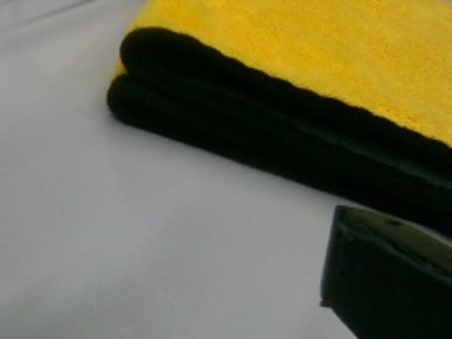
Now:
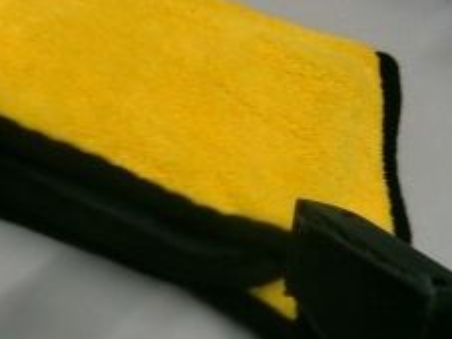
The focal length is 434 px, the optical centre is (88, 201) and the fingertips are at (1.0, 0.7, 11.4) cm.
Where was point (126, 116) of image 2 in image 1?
[363, 81]
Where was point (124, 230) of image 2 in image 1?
[388, 171]
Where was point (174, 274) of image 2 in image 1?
[435, 206]
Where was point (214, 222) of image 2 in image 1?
out of view
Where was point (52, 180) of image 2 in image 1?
[323, 130]
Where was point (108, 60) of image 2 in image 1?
[324, 40]
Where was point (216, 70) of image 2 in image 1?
[418, 47]
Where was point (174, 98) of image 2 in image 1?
[390, 70]
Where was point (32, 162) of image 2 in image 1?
[305, 115]
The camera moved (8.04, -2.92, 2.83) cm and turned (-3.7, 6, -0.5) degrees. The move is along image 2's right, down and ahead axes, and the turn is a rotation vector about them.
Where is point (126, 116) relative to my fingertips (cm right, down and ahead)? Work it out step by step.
Match in image 1: (363, 81)
Lens distortion: small
Corrected for the turn = (363, 81) rotated by (3.7, -6, 0.5) degrees = (309, 60)
Shift in x = 309 − 126 = 183 px
Pixels from centre = 309 − 88 = 221 px
Depth = (focal length × move right − pixels from centre × move ahead) ÷ shift = (434 × 8.04 − 221 × 2.83) ÷ 183 = (3489.36 − 625.43) ÷ 183 = 2863.93 ÷ 183 = 15.6 cm
Right of the camera = (x − centre x) × depth ÷ focal length = (126 − 88) × 15.6 ÷ 434 = 1.4 cm
Down from the camera = (y − centre y) × depth ÷ focal length = (116 − 201) × 15.6 ÷ 434 = -3.1 cm
Offset = (right, down, depth) − fingertips = (1.4, -3.1, 15.6) − (1.0, 0.7, 11.4) = (0.4, -3.8, 4.2) cm
Would the fingertips close on that exact spot? no
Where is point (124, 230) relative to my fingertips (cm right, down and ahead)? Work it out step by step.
Match in image 1: (388, 171)
Lens distortion: small
Corrected for the turn = (388, 171) rotated by (3.7, -6, 0.5) degrees = (327, 148)
Shift in x = 327 − 124 = 203 px
Pixels from centre = 327 − 88 = 239 px
Depth = (focal length × move right − pixels from centre × move ahead) ÷ shift = (434 × 8.04 − 239 × 2.83) ÷ 203 = (3489.36 − 676.37) ÷ 203 = 2812.99 ÷ 203 = 13.9 cm
Right of the camera = (x − centre x) × depth ÷ focal length = (124 − 88) × 13.9 ÷ 434 = 1.2 cm
Down from the camera = (y − centre y) × depth ÷ focal length = (230 − 201) × 13.9 ÷ 434 = 0.9 cm
Offset = (right, down, depth) − fingertips = (1.2, 0.9, 13.9) − (1.0, 0.7, 11.4) = (0.2, 0.2, 2.5) cm
Would the fingertips close on that exact spot? no
